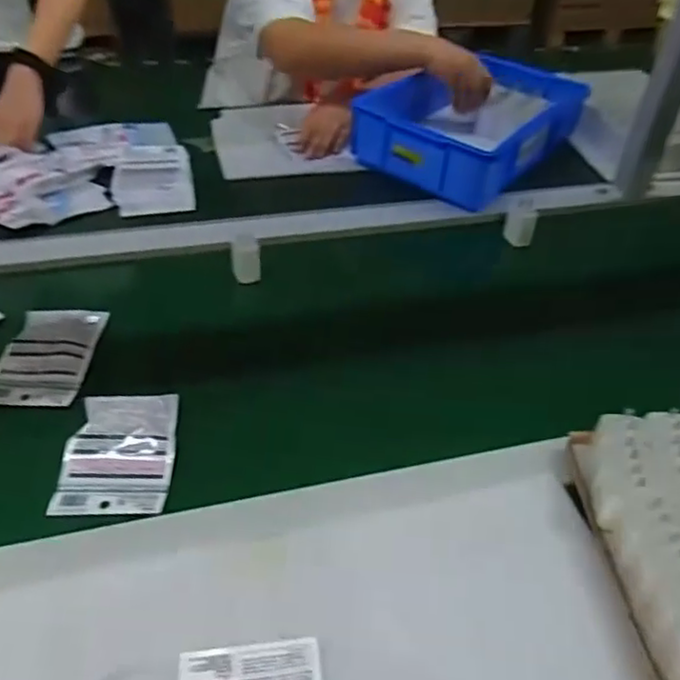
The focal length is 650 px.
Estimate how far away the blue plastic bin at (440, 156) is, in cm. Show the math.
Endpoints: (352, 113), (582, 113)
Actual size ≈ 38.1 cm
Apparent size = 582 - 352 = 230 px
Depth = focal length · actual size / apparent size = 650 · 38.1 / 230 = 107.7 cm
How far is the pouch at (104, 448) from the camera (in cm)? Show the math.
Endpoints: (62, 455), (176, 455)
Actual size ≈ 10.5 cm
Apparent size = 176 - 62 = 114 px
Depth = focal length · actual size / apparent size = 650 · 10.5 / 114 = 59.9 cm
